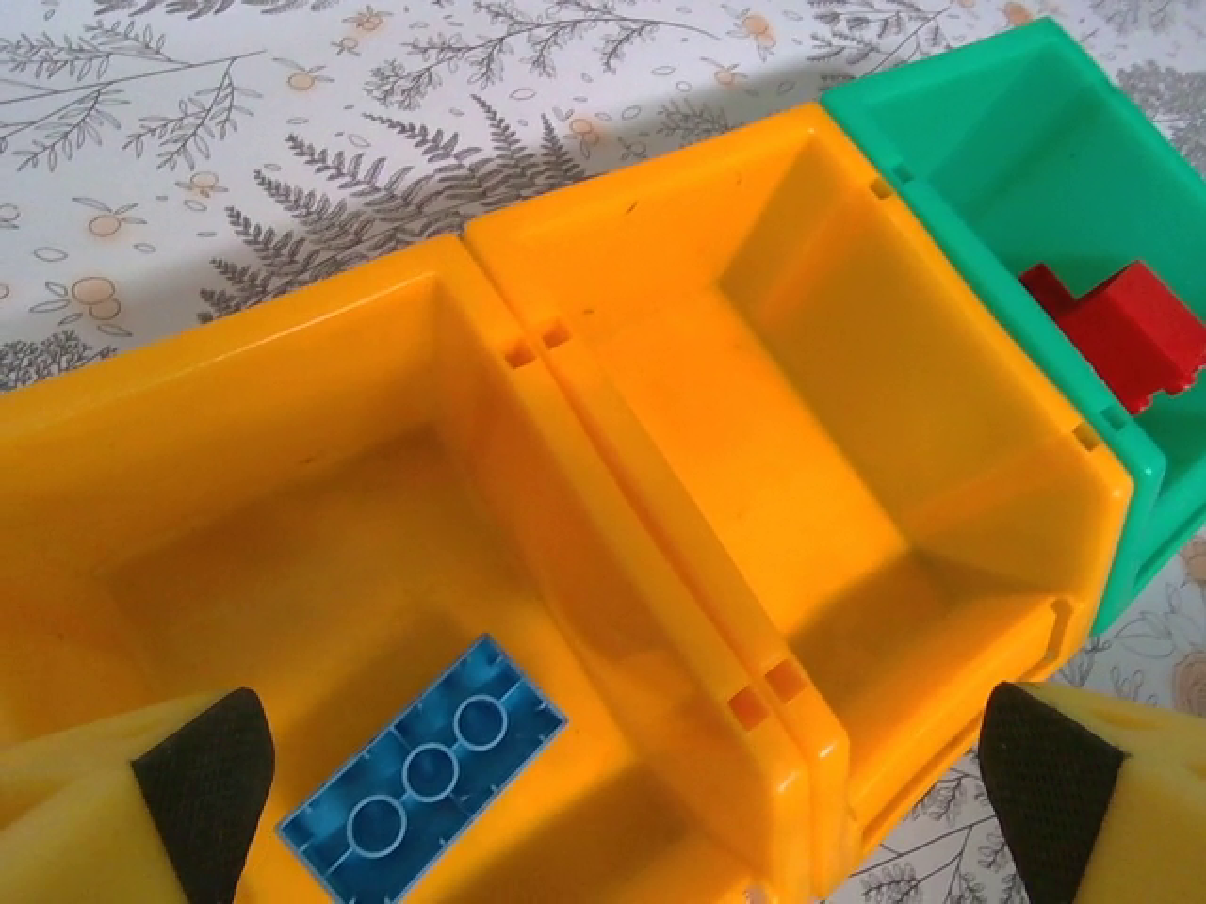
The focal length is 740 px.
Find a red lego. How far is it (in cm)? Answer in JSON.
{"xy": [1133, 328], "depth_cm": 24.5}
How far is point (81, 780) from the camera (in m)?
0.068
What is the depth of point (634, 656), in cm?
17.0
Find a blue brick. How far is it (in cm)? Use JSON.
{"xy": [404, 799], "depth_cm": 16.9}
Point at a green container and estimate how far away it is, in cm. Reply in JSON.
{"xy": [1007, 140], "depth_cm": 28.6}
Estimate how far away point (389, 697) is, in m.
0.199
